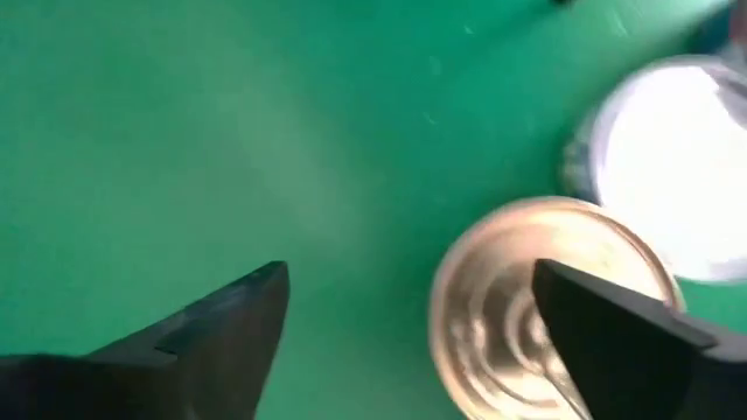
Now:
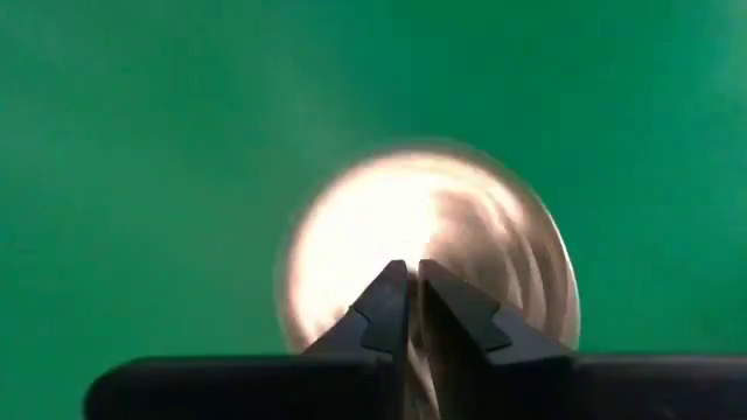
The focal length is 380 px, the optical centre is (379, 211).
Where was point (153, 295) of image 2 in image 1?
[42, 211]
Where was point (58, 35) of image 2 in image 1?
out of view
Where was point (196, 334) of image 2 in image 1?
[89, 240]
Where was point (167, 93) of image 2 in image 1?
[33, 18]
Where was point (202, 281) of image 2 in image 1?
[91, 193]
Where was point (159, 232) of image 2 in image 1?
[42, 153]
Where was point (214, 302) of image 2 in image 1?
[104, 211]
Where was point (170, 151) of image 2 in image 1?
[45, 75]
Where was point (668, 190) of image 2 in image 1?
[480, 89]
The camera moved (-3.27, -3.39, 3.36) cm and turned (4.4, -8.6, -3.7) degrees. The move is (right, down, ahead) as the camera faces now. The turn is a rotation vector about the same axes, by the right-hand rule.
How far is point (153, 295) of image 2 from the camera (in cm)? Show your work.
Same point in image 1: (42, 211)
Lens distortion: small
With the camera's turn undone = (42, 211) rotated by (-4.4, 8.6, 3.7) degrees = (132, 221)
Shift in y = 221 - 295 = -74 px
Pixels from centre = 221 - 211 = 10 px
Depth = (focal length * move down - pixels from centre * move ahead) / shift = (380 * (-3.39) - 10 * 3.36) / (-74) = (-1288.2 - 33.6) / (-74) = -1321.8 / (-74) = 17.9 cm
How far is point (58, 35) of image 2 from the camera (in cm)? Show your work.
Same point in image 1: out of view, so can't triangulate
Depth ≈ 21.2 cm
